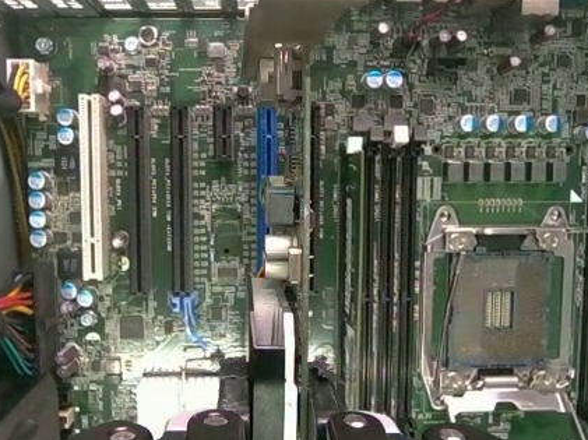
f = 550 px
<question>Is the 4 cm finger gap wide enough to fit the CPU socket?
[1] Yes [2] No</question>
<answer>[2]</answer>
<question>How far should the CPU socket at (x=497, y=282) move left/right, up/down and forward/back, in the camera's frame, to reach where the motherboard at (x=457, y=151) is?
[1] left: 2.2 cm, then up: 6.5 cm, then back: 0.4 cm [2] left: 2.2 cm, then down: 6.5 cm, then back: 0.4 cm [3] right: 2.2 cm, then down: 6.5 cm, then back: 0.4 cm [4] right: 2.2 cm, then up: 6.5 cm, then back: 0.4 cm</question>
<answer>[1]</answer>
